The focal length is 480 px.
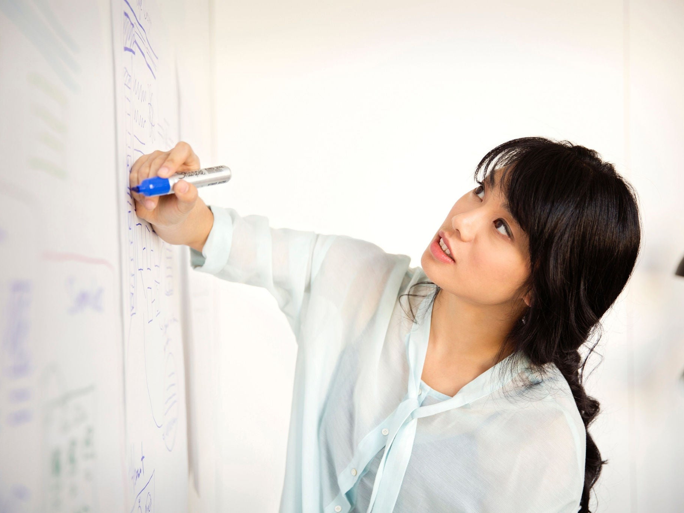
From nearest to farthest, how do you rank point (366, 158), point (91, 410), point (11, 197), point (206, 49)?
point (11, 197), point (91, 410), point (206, 49), point (366, 158)

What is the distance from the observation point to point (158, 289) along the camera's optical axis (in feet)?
2.35

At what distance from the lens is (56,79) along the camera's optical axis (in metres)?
0.38

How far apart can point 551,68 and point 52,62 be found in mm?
1806

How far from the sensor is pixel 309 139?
168 cm

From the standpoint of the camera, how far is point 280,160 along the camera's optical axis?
1670 mm

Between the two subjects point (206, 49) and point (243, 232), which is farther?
point (206, 49)

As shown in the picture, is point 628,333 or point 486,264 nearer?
point 486,264

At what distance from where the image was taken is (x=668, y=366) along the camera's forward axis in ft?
6.22

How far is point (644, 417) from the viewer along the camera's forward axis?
191 cm

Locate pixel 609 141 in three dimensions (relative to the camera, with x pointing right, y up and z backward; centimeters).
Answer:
(101, 43, -182)

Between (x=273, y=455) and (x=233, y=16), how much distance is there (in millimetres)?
1542

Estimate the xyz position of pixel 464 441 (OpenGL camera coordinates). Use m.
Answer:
(0.22, -0.33, -0.86)

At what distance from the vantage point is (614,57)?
1.80 metres

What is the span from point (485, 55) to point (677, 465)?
1.76 metres

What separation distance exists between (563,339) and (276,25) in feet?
4.44

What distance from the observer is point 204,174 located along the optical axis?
2.09ft

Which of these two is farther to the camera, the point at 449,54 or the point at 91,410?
the point at 449,54

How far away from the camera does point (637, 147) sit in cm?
183

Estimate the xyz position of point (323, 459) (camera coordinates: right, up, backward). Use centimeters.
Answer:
(-4, -40, -94)

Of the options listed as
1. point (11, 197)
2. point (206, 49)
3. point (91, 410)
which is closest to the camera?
point (11, 197)

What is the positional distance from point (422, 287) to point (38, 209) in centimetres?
76

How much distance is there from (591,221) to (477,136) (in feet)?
3.53
